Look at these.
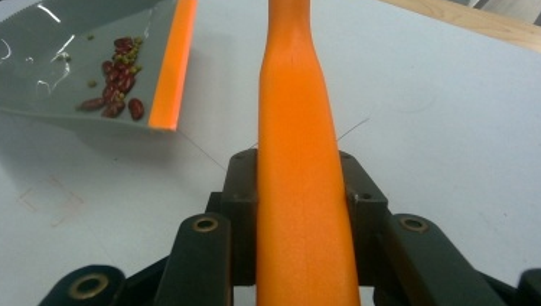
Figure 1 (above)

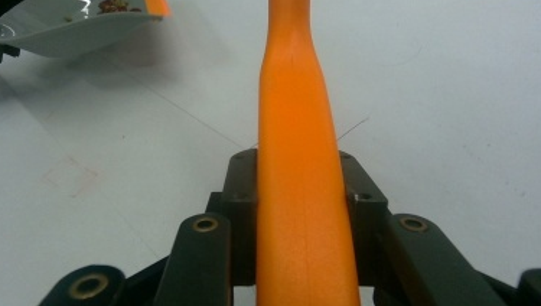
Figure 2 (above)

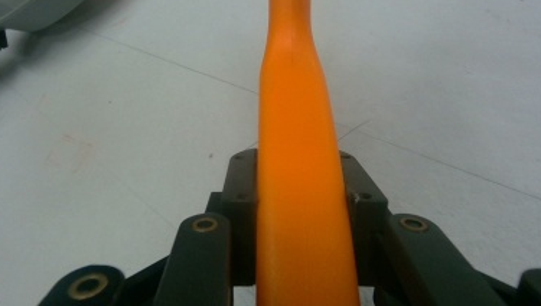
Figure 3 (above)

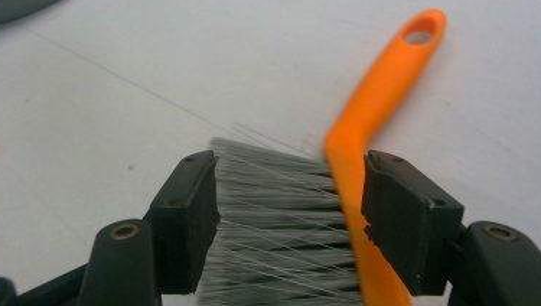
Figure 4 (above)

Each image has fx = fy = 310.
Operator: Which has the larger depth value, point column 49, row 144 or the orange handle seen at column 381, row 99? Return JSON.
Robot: {"estimate": "point column 49, row 144"}
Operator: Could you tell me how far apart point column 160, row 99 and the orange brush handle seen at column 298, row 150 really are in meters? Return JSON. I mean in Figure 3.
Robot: {"estimate_m": 0.168}
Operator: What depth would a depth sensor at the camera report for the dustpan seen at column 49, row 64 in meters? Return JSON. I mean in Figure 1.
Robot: {"estimate_m": 0.267}
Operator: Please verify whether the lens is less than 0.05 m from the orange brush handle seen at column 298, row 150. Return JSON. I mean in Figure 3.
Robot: {"estimate": false}
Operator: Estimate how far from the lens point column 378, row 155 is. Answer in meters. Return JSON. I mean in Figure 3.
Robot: {"estimate_m": 0.150}
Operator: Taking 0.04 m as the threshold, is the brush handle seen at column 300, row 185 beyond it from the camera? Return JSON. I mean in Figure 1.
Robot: {"estimate": true}
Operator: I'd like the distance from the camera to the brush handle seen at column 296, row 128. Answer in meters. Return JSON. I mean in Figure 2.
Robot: {"estimate_m": 0.092}
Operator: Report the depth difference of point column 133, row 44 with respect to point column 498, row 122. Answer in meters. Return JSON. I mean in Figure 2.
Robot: {"estimate_m": 0.141}
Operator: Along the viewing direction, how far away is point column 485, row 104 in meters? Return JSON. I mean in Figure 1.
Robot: {"estimate_m": 0.264}
